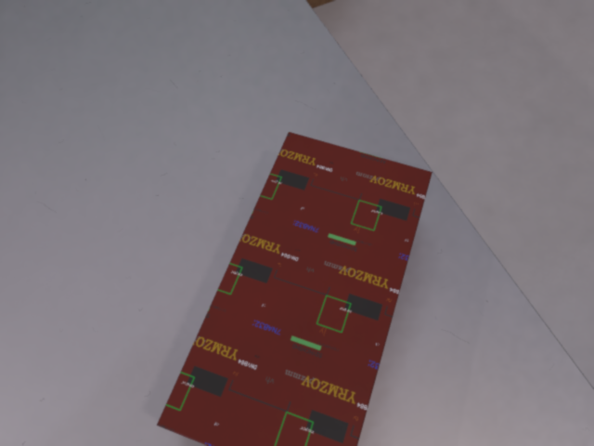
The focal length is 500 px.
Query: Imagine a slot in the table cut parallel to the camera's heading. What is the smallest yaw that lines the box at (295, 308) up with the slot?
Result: 20 degrees.
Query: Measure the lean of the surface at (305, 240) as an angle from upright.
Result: 90 degrees.
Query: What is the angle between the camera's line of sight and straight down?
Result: 27 degrees.
